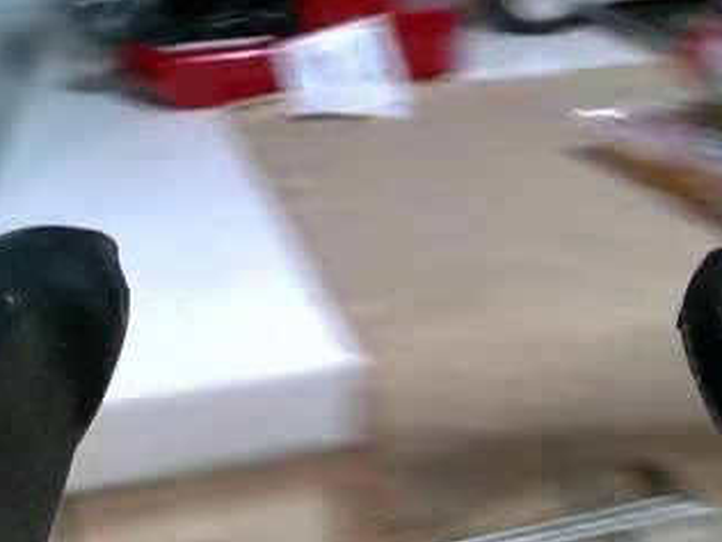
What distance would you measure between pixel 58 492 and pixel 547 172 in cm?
41.3

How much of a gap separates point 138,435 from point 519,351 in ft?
0.46

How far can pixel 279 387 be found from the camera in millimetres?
340

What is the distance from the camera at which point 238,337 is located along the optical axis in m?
0.35

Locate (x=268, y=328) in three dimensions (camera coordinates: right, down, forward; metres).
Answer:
(-0.035, 0.021, 0.352)

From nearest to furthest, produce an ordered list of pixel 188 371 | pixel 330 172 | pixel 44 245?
1. pixel 44 245
2. pixel 188 371
3. pixel 330 172

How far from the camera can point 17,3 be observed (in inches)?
31.38

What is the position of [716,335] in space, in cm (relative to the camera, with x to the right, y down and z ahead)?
(3.7, 0.6, 9.9)

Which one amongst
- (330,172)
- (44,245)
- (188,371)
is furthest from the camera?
(330,172)

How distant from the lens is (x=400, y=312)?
35.8 centimetres

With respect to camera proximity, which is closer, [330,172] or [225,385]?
[225,385]

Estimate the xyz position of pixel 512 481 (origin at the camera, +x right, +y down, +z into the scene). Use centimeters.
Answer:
(6.1, 8.4, 38.9)

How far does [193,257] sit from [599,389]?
0.590 feet

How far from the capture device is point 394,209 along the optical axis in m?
0.45

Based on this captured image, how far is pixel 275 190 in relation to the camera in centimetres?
48.0

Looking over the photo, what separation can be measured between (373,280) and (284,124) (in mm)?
228

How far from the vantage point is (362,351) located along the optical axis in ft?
1.12

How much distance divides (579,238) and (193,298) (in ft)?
0.55

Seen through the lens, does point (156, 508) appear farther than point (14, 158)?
No

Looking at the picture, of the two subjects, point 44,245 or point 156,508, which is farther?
point 156,508

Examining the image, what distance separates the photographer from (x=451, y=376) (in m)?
0.34

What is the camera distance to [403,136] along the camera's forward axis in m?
0.55

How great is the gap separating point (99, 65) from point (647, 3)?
47.9cm
